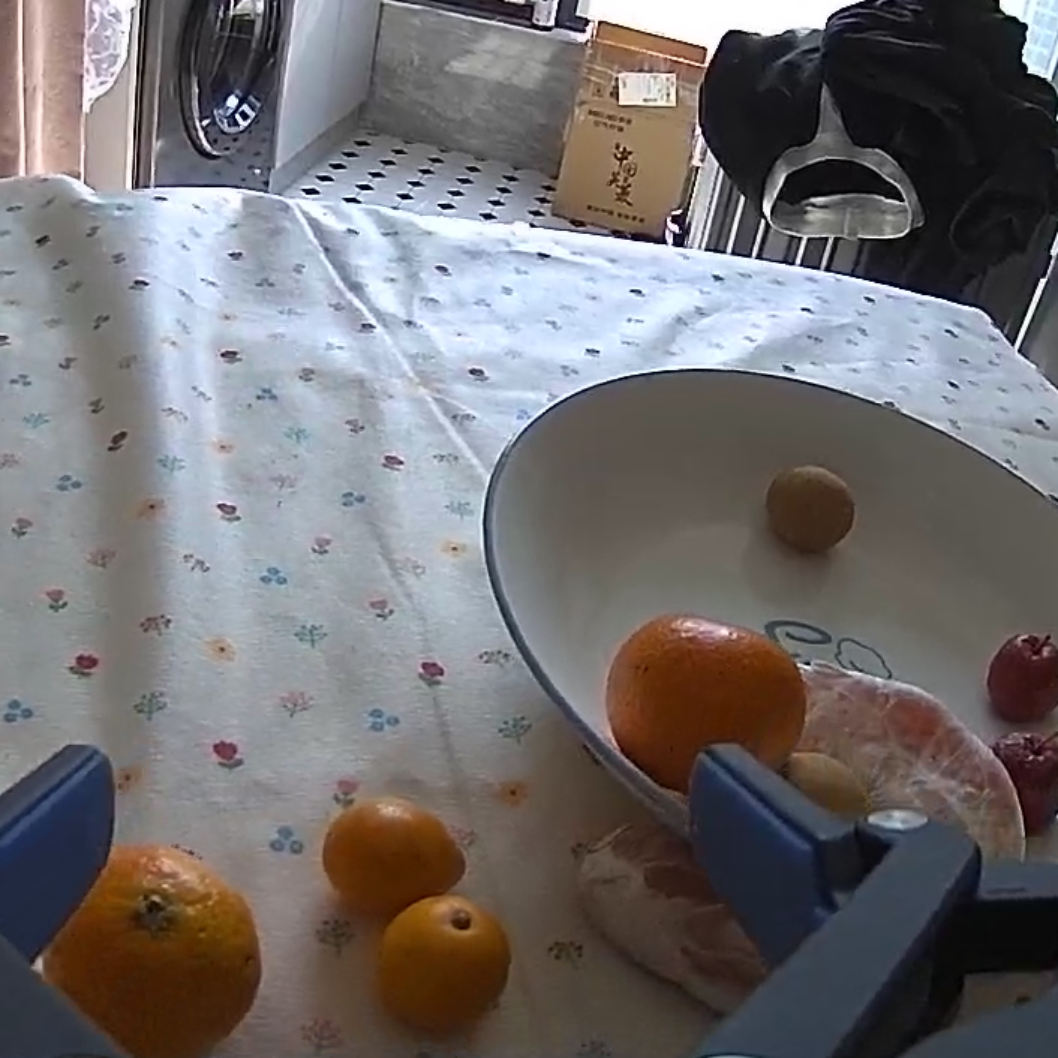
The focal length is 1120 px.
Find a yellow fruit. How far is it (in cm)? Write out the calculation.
Pixel: (390, 854)
Opposite edges: (330, 879), (446, 827)
Apparent span = √((446 - 330)² + (879 - 827)²) = 127 px
Real span ≈ 2.6 cm
Depth = focal length · real span / apparent span = 1120 · 2.6 / 127 = 22.9 cm
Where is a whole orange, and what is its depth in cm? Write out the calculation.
Pixel: (690, 685)
Opposite edges: (609, 721), (798, 672)
Apparent span = √((798 - 609)² + (721 - 672)²) = 195 px
Real span ≈ 4.1 cm
Depth = focal length · real span / apparent span = 1120 · 4.1 / 195 = 23.5 cm
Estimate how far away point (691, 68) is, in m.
2.311
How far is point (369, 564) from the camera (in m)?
0.308
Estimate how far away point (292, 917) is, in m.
0.216
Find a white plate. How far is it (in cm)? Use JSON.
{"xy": [624, 508], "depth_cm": 31.8}
